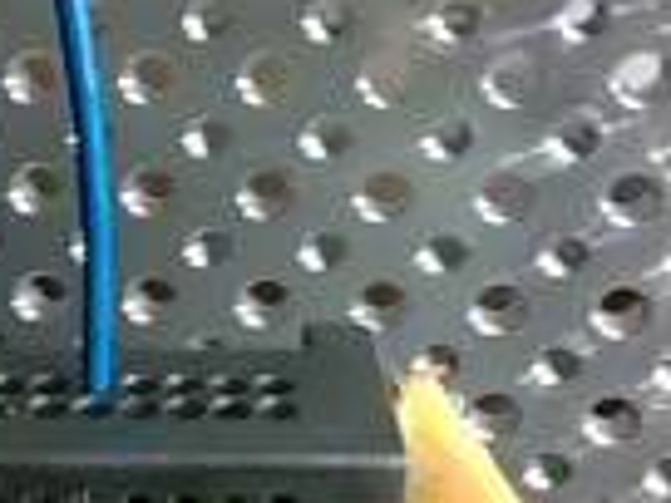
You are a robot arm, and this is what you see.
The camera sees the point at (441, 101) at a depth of 10 inches.
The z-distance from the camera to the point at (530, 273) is 10 inches.
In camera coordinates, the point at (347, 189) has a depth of 10 inches.
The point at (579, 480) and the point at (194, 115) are 4 inches apart.
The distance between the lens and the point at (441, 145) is 10 inches.
